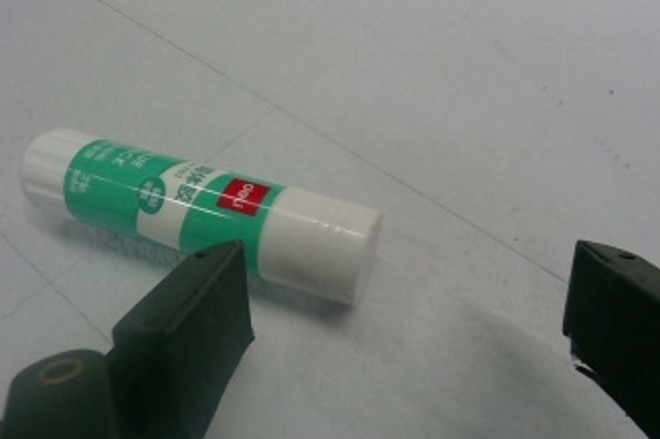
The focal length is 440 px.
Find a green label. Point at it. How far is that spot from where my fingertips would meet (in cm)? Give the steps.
Where the fingertips would meet: pixel (402, 268), depth ≈ 11.2 cm
Green label: pixel (165, 199), depth ≈ 11.1 cm
Ahead = object depth − fingertip depth = 11.1 − 11.2 = -0.1 cm
Right of the fingertips ≈ -6.0 cm
Down from the fingertips ≈ -1.7 cm
Straight-line distance = √(ahead² + right² + down²) = √((-0.1)² + (-6.0)² + (-1.7)²) = 6.2 cm
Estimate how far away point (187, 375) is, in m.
0.067
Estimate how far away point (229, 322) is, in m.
0.083
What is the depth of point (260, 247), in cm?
10.9
